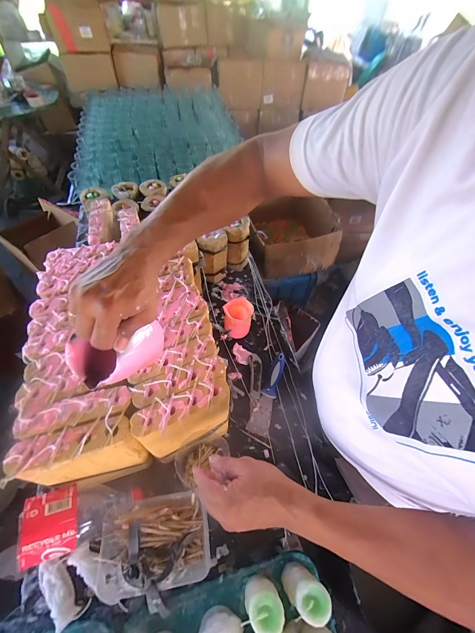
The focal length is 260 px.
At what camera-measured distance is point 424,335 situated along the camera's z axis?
0.230m

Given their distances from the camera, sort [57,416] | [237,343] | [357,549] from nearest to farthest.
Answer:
1. [357,549]
2. [57,416]
3. [237,343]

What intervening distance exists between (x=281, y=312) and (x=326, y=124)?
1.067m

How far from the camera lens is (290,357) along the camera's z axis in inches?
27.74

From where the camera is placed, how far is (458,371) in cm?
19.7

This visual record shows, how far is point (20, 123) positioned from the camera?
1.961 metres

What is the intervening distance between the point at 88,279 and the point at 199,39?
7.507 ft

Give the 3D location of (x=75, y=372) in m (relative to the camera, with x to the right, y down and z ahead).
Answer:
(-0.211, 0.073, 0.339)

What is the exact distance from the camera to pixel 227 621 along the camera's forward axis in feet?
1.349

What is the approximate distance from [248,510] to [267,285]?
1.023 metres

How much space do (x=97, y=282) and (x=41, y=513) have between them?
0.395 meters

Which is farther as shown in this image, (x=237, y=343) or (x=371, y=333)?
(x=237, y=343)

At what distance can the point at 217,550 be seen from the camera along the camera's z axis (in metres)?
0.472

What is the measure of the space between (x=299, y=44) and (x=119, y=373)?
2660 millimetres

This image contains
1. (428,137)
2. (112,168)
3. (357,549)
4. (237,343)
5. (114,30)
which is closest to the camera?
(428,137)

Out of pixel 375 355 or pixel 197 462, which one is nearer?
pixel 375 355

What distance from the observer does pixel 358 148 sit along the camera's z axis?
0.879 feet

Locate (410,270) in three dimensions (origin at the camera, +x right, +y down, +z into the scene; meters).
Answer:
(0.155, -0.041, 0.233)

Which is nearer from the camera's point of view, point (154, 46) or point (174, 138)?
point (174, 138)

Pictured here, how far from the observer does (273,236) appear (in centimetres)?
130.3

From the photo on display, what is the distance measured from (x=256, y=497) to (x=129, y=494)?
323mm

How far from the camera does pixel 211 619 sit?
418mm

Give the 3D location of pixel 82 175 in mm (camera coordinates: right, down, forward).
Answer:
(-627, -570, 1052)
